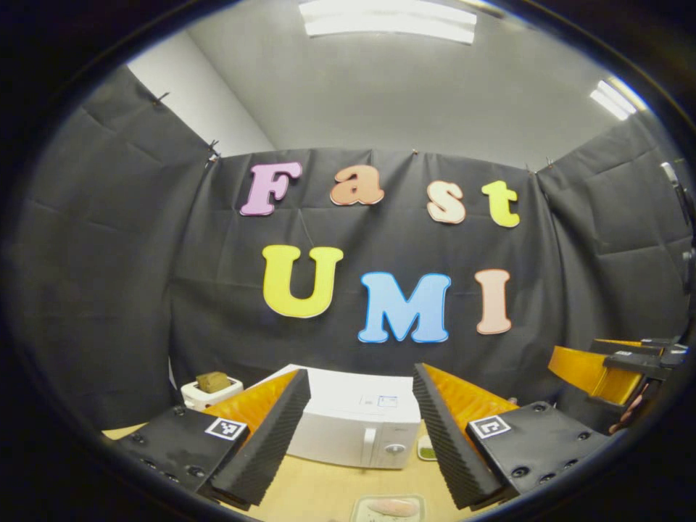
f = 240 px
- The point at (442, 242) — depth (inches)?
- ~37.9 inches
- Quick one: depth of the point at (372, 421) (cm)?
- ~39.2 centimeters
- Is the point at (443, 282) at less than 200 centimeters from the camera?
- Yes
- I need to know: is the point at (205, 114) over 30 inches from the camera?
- Yes
